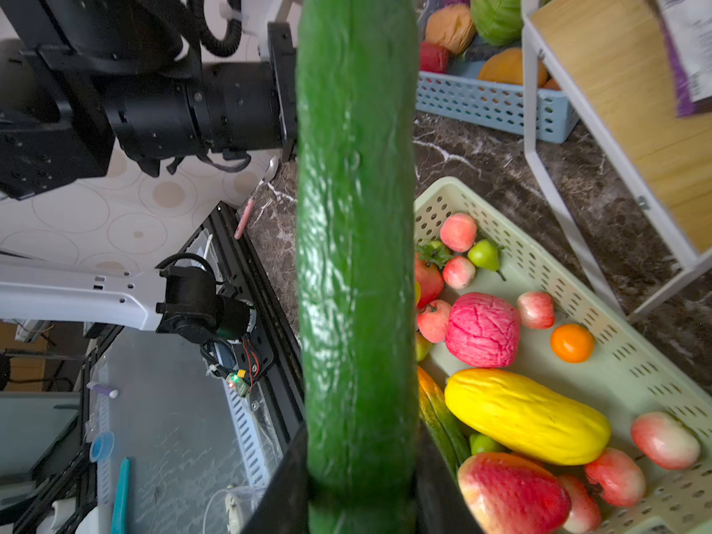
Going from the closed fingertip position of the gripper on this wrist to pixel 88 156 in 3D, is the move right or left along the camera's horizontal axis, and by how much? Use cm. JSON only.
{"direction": "left", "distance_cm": 16.5}

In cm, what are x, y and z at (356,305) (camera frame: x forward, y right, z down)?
(6.3, 0.0, 0.7)

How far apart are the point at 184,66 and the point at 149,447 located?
0.626m

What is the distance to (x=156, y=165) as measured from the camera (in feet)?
0.740

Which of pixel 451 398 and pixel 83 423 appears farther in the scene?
pixel 83 423

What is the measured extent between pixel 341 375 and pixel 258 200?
607 millimetres

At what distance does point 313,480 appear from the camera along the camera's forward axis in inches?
2.72

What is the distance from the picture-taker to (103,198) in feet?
1.908

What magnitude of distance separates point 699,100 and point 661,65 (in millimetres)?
38

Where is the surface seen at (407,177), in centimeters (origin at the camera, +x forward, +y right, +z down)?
(6.5, 1.1, -1.8)

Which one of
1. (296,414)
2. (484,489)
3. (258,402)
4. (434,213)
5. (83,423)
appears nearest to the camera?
(484,489)

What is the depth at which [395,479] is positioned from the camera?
0.066 metres

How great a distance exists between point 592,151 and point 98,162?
444 millimetres

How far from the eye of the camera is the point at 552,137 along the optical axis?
0.334 m

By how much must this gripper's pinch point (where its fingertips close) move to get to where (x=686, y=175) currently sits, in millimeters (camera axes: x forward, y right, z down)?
(50, 165, -92)

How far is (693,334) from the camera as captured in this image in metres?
0.238

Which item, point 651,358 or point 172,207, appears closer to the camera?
point 651,358

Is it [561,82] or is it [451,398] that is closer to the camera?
[561,82]

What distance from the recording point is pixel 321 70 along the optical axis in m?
0.061

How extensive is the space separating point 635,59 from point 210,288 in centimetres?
47.7

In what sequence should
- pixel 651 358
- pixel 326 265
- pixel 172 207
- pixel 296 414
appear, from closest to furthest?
pixel 326 265 → pixel 651 358 → pixel 296 414 → pixel 172 207

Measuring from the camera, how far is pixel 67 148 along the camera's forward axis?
0.586 feet

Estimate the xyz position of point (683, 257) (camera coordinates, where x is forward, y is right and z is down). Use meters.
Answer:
(0.141, 0.160, -0.004)

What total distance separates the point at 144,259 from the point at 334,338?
0.799 meters

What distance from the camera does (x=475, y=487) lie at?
221 millimetres

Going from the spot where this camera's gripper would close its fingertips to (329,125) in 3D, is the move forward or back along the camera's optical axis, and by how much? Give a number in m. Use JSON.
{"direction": "back", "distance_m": 0.034}

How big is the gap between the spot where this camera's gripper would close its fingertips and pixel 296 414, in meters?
0.357
